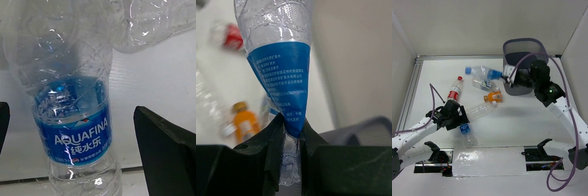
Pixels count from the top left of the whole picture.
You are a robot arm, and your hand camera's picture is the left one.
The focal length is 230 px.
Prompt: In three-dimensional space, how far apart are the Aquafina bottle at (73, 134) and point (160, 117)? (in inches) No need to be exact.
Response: 2 in

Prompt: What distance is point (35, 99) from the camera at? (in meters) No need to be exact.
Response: 0.16 m

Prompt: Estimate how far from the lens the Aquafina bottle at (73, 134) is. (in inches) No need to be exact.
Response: 6 in

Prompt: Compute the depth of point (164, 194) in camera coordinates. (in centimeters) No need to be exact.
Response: 10 cm

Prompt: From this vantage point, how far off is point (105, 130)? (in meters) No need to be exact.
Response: 0.16 m

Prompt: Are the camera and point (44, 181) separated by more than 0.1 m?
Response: yes

